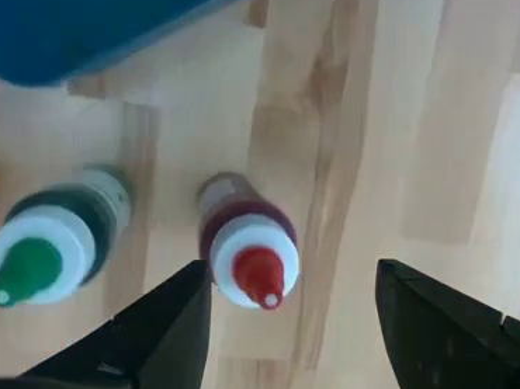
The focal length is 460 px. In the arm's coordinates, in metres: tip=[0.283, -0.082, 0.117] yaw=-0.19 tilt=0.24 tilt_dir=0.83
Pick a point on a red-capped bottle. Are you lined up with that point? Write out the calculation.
Red-capped bottle: at (249, 235)
Spot straight below the gripper: (283, 254)
Gap right in the image ≈ -0.009 m
Gap up in the image ≈ 0.005 m
Image right, in the arm's axes = (cos(yaw), sin(yaw)) = (cos(-0.19), sin(-0.19)) = (0.982, -0.189)
Image up, in the arm's axes = (-sin(yaw), cos(yaw)) = (0.189, 0.982)
Move = gap right × image right + gap up × image up = -0.009 × (0.982, -0.189) + 0.005 × (0.189, 0.982) = (-0.008, 0.007) m
New position = tip + move = (0.283, -0.082) + (-0.008, 0.007) = (0.275, -0.075) m
Length of the move = √((-0.008)² + 0.007²) = 0.011 m
Lined up (within 0.02 m)? 0.011 < 0.02, so yes
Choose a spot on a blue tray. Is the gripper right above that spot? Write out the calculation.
Blue tray: at (52, 14)
Spot straight below the gripper: (283, 254)
Gap right in the image ≈ -0.088 m
Gap up in the image ≈ 0.089 m
Image right, in the arm's axes = (cos(yaw), sin(yaw)) = (cos(-0.19), sin(-0.19)) = (0.982, -0.189)
Image up, in the arm's axes = (-sin(yaw), cos(yaw)) = (0.189, 0.982)
Move = gap right × image right + gap up × image up = -0.088 × (0.982, -0.189) + 0.089 × (0.189, 0.982) = (-0.070, 0.104) m
New position = tip + move = (0.283, -0.082) + (-0.070, 0.104) = (0.213, 0.022) m
Length of the move = √((-0.070)² + 0.104²) = 0.125 m
Lined up (within 0.02 m)? 0.125 ≥ 0.02, so no
